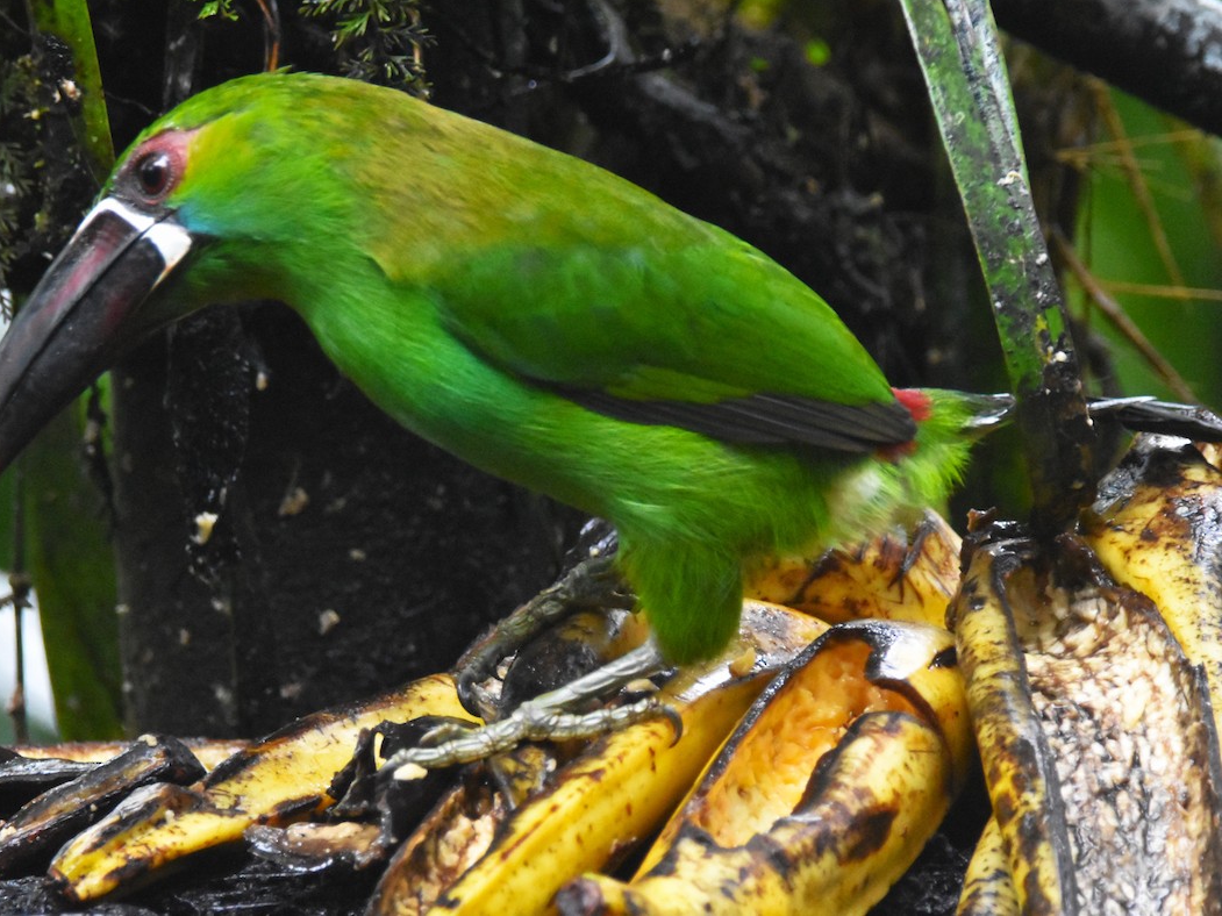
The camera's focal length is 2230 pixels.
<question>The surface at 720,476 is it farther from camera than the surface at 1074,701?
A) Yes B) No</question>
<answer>A</answer>
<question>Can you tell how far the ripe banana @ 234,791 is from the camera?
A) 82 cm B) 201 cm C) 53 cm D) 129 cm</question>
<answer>C</answer>
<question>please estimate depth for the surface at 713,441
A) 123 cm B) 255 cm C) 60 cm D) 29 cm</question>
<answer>C</answer>
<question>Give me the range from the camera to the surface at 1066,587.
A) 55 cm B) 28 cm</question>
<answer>A</answer>
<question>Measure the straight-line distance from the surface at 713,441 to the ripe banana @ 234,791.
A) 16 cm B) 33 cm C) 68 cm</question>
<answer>A</answer>
